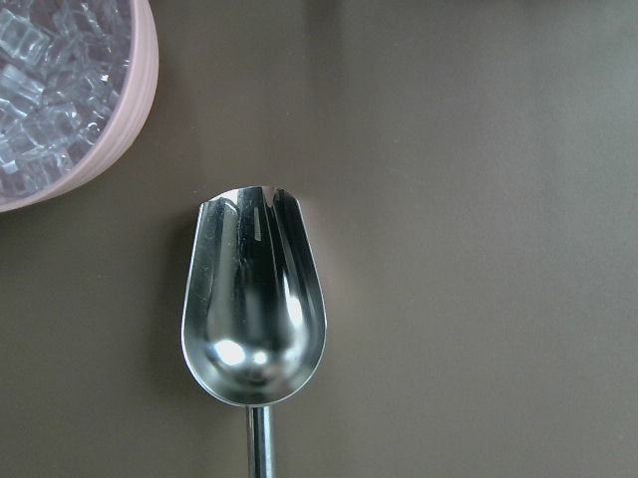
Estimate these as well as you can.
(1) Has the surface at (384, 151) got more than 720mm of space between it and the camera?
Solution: No
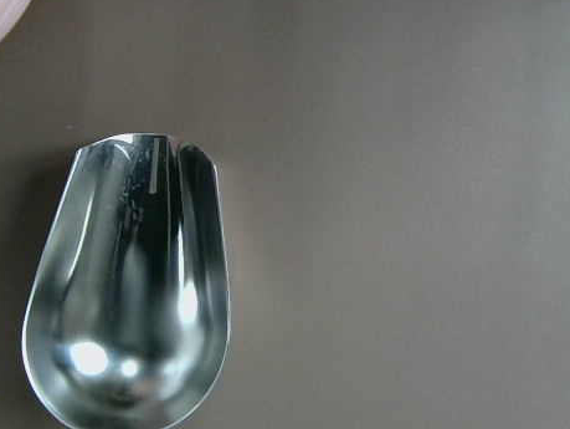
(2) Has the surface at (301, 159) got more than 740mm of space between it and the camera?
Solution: No
